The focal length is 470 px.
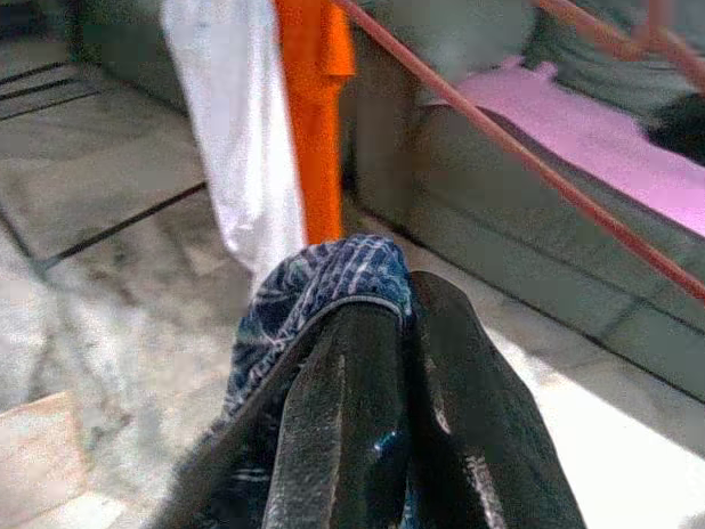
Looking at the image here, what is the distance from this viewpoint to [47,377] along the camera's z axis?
0.80m

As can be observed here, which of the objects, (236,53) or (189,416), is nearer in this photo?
(236,53)

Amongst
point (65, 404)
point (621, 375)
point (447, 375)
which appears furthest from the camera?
point (621, 375)

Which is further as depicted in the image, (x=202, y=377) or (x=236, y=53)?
(x=202, y=377)

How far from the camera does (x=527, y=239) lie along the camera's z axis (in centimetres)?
89.3

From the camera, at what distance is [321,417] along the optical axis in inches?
2.31

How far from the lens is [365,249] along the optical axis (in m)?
0.09

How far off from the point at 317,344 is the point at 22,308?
1023 mm

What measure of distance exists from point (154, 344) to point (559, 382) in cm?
79.5

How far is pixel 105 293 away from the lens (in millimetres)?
921

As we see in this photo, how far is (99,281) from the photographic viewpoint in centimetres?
94.0

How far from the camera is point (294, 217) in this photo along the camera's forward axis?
0.64 m

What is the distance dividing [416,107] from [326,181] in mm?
266

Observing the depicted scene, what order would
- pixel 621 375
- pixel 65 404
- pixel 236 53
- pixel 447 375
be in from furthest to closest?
pixel 621 375 → pixel 65 404 → pixel 236 53 → pixel 447 375

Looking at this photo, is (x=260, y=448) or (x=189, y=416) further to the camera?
(x=189, y=416)

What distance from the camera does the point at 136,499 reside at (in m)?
0.69

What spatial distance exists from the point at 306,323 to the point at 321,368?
1.9cm

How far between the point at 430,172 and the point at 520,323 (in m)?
0.40

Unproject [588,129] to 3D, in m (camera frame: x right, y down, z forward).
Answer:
(0.441, -0.253, 0.853)

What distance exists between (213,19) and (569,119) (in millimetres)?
653

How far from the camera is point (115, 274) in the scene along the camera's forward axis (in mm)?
955

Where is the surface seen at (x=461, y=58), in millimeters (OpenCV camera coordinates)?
(208, -393, 875)

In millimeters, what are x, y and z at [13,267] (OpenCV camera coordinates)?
(-682, 6, 940)
